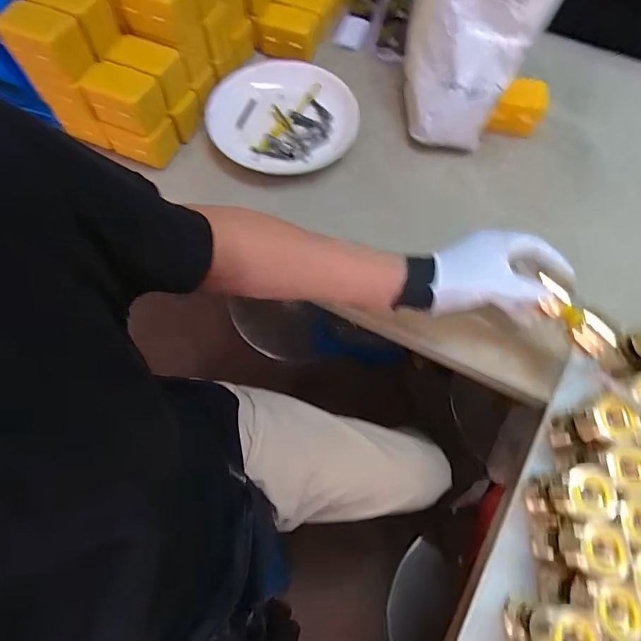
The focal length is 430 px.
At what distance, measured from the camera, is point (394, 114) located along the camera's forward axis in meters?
0.638

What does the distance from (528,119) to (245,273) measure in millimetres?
462

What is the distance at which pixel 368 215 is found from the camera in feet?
2.002

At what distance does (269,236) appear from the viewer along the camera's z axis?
0.435 meters

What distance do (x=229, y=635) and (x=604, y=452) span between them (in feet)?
1.338

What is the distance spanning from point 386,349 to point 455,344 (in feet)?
2.215

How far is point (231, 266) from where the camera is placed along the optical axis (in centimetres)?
44.2

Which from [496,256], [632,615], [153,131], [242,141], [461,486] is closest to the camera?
[632,615]

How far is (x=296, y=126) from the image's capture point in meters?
0.609

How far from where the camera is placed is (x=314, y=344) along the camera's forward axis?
1211mm

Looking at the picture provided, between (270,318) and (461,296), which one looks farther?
(270,318)

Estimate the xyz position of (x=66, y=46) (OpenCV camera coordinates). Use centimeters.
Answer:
(-27.5, -29.6, 46.9)

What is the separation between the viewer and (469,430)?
1.144 meters

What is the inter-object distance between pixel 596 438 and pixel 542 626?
0.535ft

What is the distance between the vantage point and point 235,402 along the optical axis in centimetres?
59.3

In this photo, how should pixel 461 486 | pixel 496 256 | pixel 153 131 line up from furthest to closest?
pixel 461 486 > pixel 153 131 > pixel 496 256

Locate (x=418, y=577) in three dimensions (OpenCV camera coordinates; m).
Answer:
(0.236, 0.618, 1.040)

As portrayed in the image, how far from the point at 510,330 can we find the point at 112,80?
552 millimetres

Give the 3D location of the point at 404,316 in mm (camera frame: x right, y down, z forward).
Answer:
(98, -5, 502)

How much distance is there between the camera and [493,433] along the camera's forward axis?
1126 mm

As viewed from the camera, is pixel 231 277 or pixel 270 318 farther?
pixel 270 318

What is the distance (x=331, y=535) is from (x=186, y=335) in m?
0.656

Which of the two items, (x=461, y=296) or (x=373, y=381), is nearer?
(x=461, y=296)
